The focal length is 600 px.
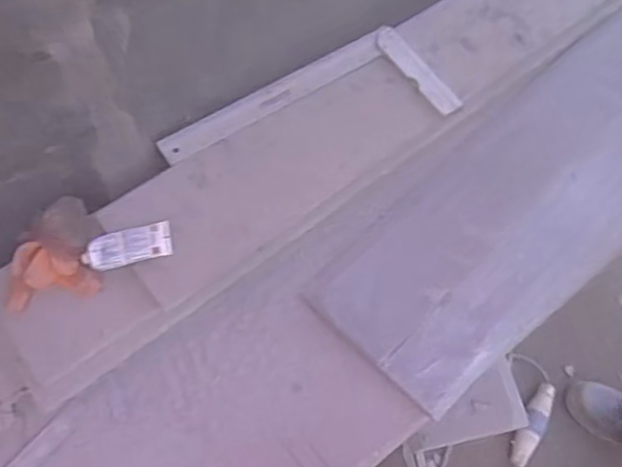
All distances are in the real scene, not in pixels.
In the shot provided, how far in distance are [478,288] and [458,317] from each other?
0.156 ft

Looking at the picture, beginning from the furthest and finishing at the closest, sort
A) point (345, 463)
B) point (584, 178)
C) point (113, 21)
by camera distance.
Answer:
point (584, 178) → point (345, 463) → point (113, 21)

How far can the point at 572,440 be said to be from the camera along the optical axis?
4.605 feet

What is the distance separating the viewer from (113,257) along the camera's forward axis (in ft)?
2.195

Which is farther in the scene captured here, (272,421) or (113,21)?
(272,421)

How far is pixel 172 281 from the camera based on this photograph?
0.682 m

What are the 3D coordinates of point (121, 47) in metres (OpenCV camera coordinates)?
(-0.191, -0.187, 0.610)

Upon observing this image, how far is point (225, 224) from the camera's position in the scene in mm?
716

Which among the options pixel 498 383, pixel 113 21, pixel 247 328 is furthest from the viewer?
pixel 498 383

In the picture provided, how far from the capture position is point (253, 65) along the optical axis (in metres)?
0.780

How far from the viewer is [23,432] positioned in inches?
26.64

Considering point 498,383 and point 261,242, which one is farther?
point 498,383

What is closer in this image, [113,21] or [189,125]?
[113,21]

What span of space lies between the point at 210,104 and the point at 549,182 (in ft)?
1.504

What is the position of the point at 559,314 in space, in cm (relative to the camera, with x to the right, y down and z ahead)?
(63.6, 20.8, 152.8)

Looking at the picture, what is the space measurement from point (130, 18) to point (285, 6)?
0.778 ft

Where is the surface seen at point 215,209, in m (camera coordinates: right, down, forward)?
(-0.114, -0.029, 0.719)

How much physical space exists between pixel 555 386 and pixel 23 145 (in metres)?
1.314

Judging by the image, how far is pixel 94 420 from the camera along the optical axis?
681mm

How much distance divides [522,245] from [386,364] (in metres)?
0.238

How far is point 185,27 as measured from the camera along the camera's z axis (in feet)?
2.195

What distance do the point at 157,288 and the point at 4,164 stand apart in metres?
0.203

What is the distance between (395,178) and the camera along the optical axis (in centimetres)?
80.2
